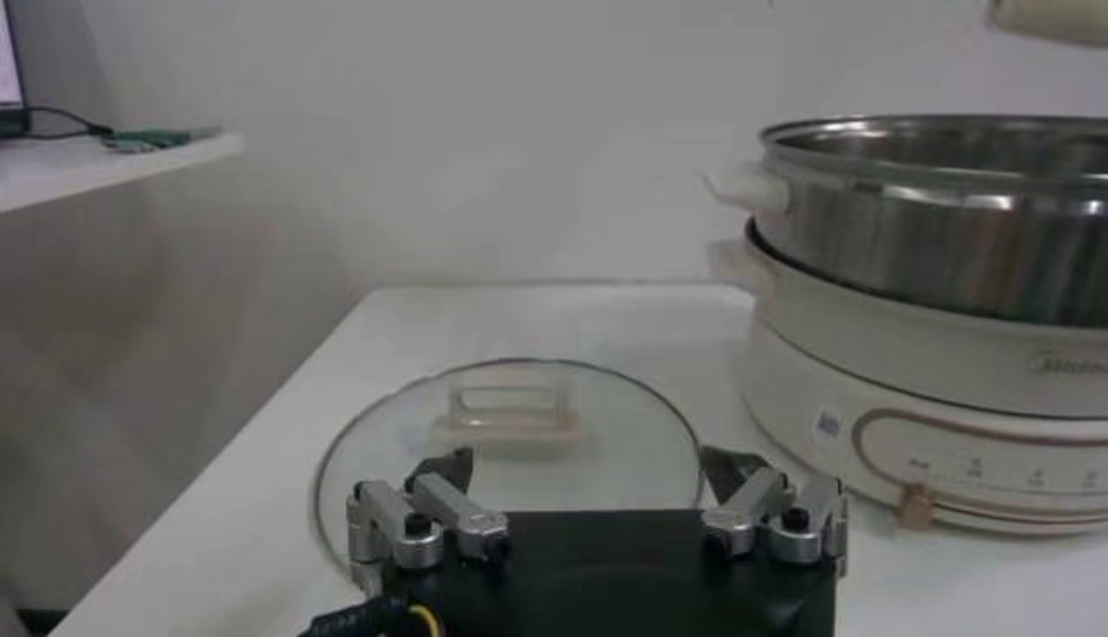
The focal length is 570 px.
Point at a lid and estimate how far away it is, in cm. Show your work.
Position in the image: (582, 443)
Edge pixels: (316, 478), (685, 418)
Size in pixels = sqrt((685 - 316)**2 + (478 - 418)**2) = 374 px
Actual size ~ 29.1 cm
Depth = focal length * actual size / size in pixels = 570 * 29.1 / 374 = 44.4 cm
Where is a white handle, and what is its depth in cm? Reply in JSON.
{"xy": [745, 186], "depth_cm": 37.8}
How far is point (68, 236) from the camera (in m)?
0.776
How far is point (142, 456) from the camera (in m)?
0.938
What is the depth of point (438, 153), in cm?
70.5
